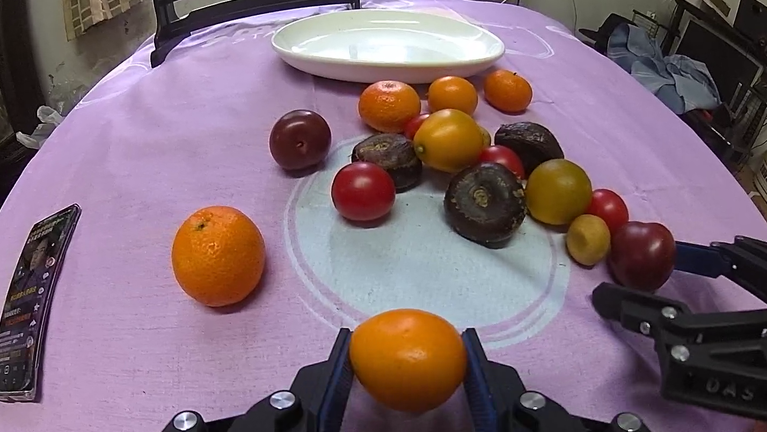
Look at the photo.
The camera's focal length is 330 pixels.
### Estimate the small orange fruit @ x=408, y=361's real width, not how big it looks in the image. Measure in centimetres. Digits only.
3.6

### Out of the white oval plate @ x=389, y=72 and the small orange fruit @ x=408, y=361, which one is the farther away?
white oval plate

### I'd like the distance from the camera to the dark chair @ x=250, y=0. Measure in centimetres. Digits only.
38.2

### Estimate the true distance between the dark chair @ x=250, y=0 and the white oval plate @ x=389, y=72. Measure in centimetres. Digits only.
40.4

